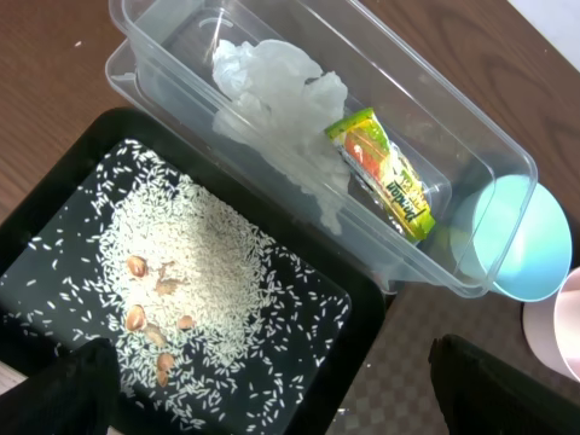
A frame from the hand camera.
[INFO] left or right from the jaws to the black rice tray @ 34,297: left
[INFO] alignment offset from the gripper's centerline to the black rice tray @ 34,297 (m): left 0.17; down 0.10
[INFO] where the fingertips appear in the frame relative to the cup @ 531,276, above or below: below
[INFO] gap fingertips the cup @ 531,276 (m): 0.39
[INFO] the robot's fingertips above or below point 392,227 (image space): below
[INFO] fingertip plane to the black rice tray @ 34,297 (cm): 16
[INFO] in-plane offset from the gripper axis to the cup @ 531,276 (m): right 0.26; down 0.15
